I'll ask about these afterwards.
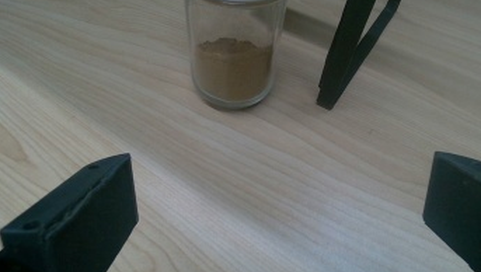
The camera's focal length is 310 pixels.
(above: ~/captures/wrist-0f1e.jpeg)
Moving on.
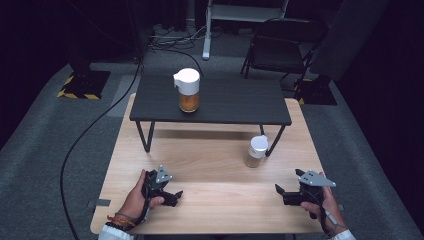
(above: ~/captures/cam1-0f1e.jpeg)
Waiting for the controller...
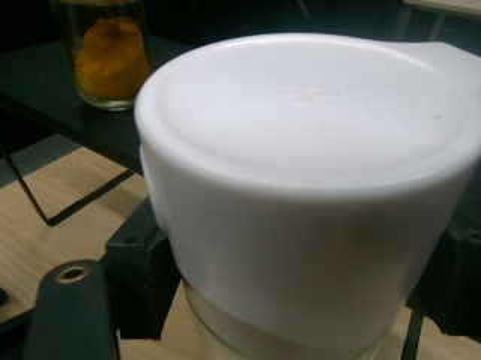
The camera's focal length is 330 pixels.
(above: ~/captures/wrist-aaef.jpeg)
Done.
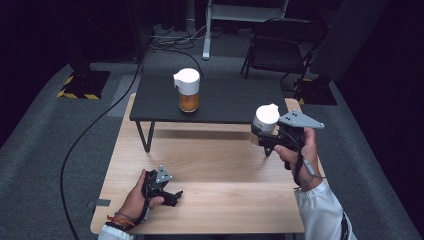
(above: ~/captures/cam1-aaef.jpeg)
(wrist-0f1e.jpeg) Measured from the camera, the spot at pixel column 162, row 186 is sixteen centimetres away.
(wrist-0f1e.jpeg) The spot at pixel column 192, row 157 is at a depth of seventeen centimetres.
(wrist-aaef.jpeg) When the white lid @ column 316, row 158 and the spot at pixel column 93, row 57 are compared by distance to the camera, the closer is the white lid @ column 316, row 158.
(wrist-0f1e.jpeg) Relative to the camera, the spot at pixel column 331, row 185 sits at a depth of seventeen centimetres.
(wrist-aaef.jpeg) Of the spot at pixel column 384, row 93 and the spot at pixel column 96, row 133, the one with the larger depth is the spot at pixel column 96, row 133.
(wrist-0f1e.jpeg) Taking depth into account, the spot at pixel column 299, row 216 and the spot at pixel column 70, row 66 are nineteen centimetres apart.
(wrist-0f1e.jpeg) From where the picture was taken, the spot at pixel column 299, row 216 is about fifteen centimetres away.
